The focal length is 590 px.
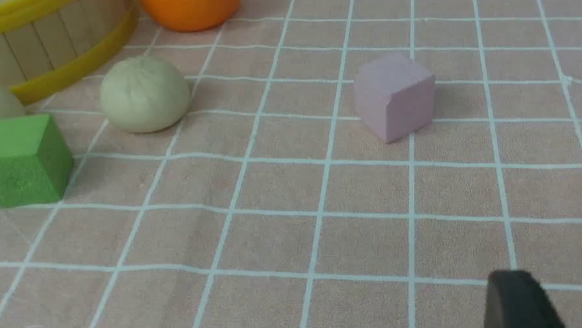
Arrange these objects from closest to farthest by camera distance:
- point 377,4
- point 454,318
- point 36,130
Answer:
1. point 454,318
2. point 36,130
3. point 377,4

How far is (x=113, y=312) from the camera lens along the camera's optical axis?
288 mm

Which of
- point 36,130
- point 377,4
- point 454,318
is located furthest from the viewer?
point 377,4

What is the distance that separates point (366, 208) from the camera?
318 millimetres

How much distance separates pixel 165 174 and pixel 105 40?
0.485 feet

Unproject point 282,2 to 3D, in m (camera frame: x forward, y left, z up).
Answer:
(0.495, 0.007, 0.134)

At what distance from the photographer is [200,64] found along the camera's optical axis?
1.437 feet

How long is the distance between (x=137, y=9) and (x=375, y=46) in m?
0.199

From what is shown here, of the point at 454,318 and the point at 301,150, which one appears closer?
the point at 454,318

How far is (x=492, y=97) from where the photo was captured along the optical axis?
1.235ft

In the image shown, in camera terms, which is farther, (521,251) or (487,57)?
(487,57)

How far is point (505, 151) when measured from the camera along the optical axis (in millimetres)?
339

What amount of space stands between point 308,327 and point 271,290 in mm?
28

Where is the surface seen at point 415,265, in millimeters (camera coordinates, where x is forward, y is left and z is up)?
(287, -61, -50)

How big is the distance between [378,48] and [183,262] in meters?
0.220

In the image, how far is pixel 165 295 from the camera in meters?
0.292

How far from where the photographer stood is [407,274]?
0.932ft

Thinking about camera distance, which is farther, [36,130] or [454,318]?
[36,130]

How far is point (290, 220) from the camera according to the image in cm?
31.8

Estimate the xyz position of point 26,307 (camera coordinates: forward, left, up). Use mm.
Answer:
(296, 128, -70)

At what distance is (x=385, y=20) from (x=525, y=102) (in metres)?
0.138

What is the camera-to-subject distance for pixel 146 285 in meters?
0.297

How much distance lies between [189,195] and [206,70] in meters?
0.126
